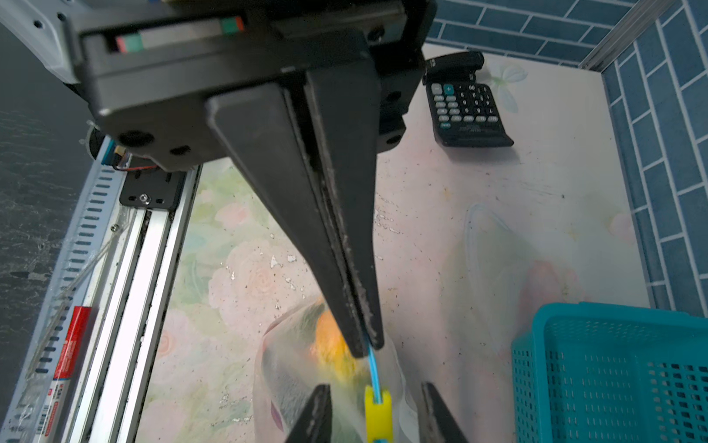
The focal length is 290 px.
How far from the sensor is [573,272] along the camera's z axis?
1.450 ft

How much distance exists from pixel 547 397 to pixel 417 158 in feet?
1.122

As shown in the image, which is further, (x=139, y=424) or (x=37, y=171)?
(x=37, y=171)

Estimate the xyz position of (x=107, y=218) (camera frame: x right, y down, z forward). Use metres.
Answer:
(-0.331, -0.003, 0.417)

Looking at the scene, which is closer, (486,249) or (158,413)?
(158,413)

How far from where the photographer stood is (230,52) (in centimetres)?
8.0

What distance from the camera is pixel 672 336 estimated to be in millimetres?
344

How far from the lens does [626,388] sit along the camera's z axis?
15.34 inches

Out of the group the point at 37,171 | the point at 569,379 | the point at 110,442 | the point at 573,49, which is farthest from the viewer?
the point at 573,49

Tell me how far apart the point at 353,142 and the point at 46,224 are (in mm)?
516

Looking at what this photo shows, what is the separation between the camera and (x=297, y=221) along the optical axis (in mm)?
90

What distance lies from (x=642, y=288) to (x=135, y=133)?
2.111ft

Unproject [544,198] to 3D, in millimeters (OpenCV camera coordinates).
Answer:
(322, -36, 479)

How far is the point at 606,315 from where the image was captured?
31.8 centimetres

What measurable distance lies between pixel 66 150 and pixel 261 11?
0.523 meters

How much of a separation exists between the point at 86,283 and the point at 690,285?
844 mm

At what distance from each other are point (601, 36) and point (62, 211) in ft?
3.145

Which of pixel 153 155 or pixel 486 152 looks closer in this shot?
pixel 153 155

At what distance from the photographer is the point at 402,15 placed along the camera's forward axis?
9.1cm

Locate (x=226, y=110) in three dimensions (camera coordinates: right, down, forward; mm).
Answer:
(-32, -26, 77)

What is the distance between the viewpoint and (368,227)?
0.092 meters

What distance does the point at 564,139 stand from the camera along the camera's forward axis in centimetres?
52.1

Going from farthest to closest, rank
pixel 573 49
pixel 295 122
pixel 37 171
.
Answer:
1. pixel 573 49
2. pixel 37 171
3. pixel 295 122
